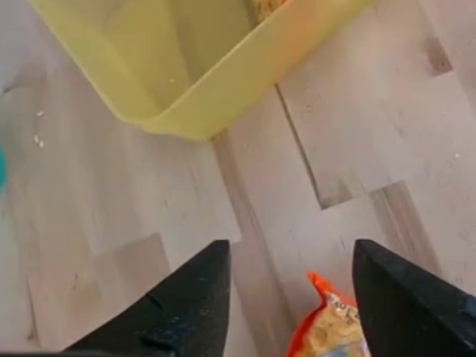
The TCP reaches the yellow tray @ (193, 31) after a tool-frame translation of 0.05 m to the left, 0.05 m up and 0.18 m forward.
